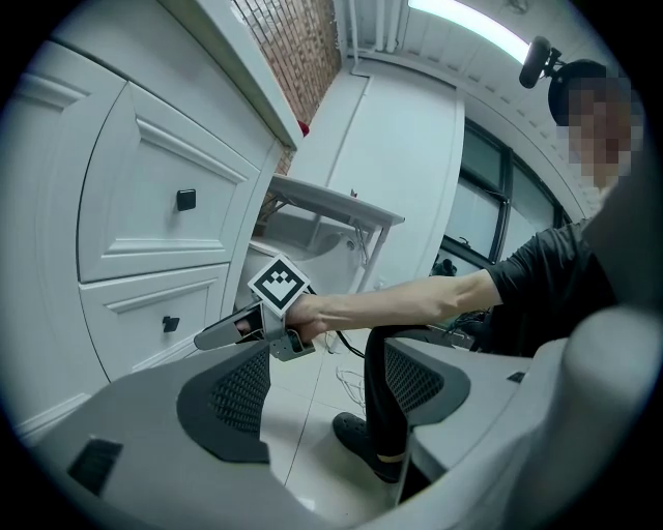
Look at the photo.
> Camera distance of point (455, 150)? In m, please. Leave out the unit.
0.945
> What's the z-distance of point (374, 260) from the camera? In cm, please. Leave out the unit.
69.4
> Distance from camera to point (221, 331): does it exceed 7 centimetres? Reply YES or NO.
YES.
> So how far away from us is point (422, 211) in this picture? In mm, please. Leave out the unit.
1055
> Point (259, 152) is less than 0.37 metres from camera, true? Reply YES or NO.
YES.
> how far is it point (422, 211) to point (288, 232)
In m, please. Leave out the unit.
1.038
